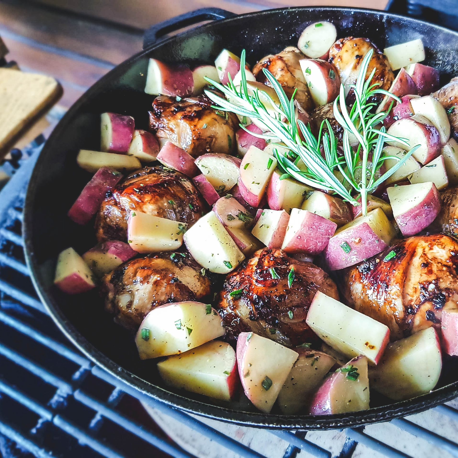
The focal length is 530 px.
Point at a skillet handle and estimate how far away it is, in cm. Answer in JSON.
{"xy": [182, 23], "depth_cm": 43.6}
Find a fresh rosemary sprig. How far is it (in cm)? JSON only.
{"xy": [326, 140], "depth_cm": 35.1}
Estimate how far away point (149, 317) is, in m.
0.32
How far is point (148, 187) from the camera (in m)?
0.36
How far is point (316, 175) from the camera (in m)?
0.36
